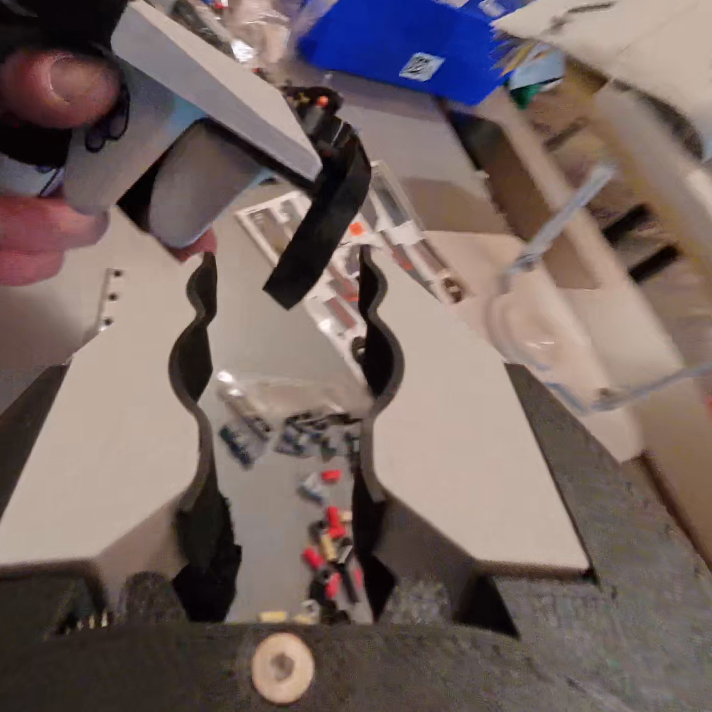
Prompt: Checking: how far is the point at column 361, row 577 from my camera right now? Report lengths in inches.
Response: around 11.4 in

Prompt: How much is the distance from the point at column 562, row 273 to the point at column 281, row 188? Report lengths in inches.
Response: around 12.9 in

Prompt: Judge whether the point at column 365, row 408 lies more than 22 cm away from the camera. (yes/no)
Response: yes

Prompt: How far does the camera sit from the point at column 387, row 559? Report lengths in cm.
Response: around 8.1 cm

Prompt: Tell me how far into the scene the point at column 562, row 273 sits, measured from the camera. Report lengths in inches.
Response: around 22.7 in

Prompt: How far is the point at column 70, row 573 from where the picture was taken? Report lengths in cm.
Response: around 6.0 cm

